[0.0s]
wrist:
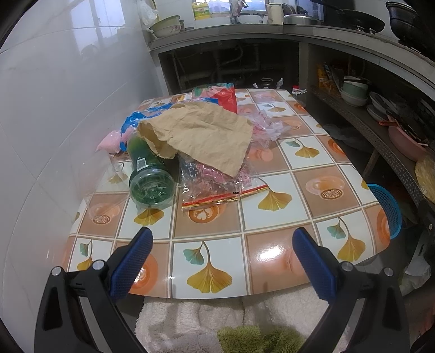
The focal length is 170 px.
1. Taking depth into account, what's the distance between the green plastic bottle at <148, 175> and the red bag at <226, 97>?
35.0 cm
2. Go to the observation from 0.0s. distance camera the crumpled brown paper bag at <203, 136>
28.1 cm
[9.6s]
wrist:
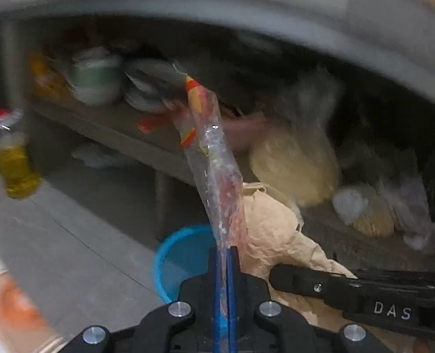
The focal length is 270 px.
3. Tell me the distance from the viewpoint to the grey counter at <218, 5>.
31.7 cm
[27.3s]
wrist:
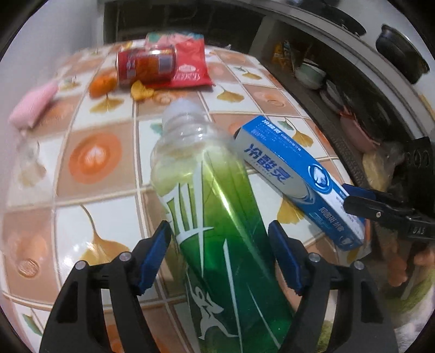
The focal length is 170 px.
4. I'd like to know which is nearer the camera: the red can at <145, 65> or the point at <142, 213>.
The point at <142, 213>
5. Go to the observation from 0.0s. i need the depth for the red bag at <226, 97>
46.2 cm
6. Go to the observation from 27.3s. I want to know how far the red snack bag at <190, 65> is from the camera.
26.3 cm
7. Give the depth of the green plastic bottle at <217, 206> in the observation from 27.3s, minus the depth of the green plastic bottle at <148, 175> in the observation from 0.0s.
-13.8 cm
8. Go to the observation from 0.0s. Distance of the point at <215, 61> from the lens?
121.8 cm
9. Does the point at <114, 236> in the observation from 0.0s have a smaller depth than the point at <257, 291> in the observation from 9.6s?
No
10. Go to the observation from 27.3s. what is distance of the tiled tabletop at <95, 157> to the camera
13.9 cm
